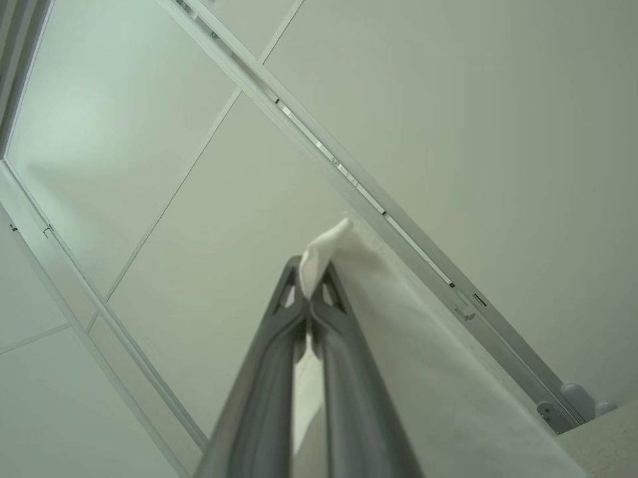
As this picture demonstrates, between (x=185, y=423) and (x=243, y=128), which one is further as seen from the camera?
(x=185, y=423)

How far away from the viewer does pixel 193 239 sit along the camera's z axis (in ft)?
3.150

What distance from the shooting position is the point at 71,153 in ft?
3.588

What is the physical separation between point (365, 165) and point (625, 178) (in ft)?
1.577

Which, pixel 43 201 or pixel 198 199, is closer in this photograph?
pixel 198 199

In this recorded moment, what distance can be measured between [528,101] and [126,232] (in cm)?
114.7

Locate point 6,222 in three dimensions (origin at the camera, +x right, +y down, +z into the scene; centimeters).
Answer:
(-113.5, -5.9, 108.3)

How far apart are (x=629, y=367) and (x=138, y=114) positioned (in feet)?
4.423

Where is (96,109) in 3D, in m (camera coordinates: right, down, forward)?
(-0.734, -0.430, 1.016)

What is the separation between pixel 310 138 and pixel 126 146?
0.621 meters

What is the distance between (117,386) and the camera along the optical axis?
3.342 ft

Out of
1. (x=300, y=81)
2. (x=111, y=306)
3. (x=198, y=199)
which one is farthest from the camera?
(x=111, y=306)

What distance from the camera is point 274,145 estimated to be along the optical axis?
0.828 metres

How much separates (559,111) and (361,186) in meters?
0.401

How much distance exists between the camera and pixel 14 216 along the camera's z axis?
1.263 meters

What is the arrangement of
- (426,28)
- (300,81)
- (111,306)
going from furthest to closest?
1. (111,306)
2. (300,81)
3. (426,28)

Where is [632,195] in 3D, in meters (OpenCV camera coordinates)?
(0.563, -0.078, 0.604)

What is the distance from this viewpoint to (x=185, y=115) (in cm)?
89.5

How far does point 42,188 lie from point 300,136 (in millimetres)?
1107

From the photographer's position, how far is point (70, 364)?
0.961 m

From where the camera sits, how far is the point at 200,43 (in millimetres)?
844

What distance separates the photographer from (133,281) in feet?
3.533
